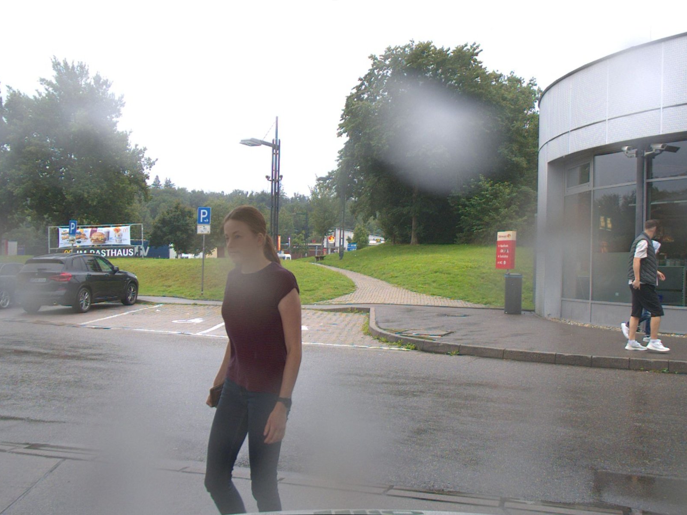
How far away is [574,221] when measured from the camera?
16975 mm

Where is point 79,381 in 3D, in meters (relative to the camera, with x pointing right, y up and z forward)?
(-3.27, -1.47, 8.55)

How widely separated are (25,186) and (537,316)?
43.2 metres

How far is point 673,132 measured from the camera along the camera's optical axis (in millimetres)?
13299

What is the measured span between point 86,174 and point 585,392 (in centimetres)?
5022

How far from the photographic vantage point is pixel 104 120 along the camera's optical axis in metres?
55.6

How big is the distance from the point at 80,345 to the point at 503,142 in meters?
37.3

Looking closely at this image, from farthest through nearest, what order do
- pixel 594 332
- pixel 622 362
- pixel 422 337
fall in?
1. pixel 594 332
2. pixel 422 337
3. pixel 622 362

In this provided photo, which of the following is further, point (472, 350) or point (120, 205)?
point (120, 205)

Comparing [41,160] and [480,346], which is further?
[41,160]

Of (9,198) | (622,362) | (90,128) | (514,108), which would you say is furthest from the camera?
(9,198)

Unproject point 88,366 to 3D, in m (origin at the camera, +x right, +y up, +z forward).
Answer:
(-3.55, -1.44, 9.59)

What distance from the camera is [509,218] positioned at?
1613 inches

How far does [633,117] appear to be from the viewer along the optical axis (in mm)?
13981

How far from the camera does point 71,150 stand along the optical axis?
170 ft

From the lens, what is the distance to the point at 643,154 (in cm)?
1397

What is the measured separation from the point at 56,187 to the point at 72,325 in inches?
1518

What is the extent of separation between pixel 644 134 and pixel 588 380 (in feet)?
22.1

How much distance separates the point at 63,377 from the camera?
874cm

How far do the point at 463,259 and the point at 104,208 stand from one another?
3835 centimetres

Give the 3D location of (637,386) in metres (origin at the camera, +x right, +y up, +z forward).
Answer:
(3.65, -1.52, 8.68)

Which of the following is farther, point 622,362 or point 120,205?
point 120,205

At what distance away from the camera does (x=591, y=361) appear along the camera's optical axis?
10188mm
